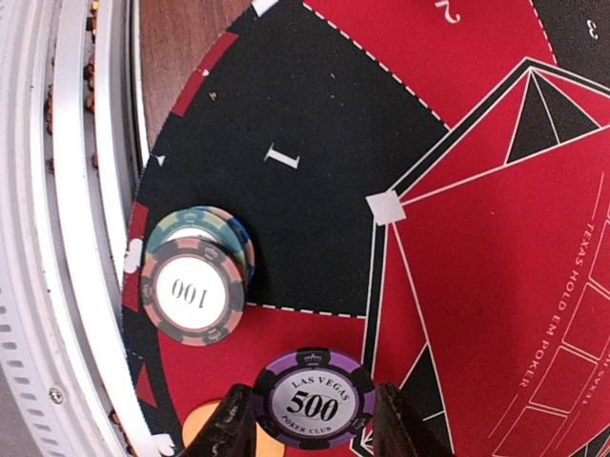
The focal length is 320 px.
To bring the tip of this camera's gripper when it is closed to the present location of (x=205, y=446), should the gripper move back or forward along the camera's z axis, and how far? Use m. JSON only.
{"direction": "back", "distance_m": 0.033}

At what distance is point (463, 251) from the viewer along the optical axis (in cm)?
12.7

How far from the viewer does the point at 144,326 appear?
0.125 meters

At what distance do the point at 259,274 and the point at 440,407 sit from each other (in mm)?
105

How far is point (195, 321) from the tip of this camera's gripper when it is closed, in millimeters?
49

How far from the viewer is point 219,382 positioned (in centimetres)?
12.7

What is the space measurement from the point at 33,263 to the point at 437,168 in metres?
0.201

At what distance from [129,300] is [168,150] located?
0.067 meters

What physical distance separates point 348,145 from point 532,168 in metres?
0.090

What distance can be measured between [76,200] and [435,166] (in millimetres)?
164

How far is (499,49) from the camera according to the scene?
4.93 inches

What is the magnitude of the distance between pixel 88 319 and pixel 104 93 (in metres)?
0.110

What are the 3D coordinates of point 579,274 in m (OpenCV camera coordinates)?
(0.141, 0.026, 0.127)

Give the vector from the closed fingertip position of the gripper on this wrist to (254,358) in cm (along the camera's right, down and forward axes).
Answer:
(-2.4, 0.1, 3.5)

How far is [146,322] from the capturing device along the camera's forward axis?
0.410ft

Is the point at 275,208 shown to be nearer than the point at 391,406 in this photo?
No

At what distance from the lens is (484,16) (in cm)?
12.5

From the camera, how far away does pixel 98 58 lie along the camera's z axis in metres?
0.126

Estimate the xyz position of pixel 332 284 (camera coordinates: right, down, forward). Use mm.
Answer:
(9, 23, 127)

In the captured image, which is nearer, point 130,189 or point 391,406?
point 391,406

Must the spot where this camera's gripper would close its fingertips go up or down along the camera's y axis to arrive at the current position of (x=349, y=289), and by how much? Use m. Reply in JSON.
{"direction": "up", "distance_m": 0.029}

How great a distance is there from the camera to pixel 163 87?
0.419ft

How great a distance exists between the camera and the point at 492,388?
0.420 ft

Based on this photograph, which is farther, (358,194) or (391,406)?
(358,194)

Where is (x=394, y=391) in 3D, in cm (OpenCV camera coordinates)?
(2.4, 4.7, 8.1)
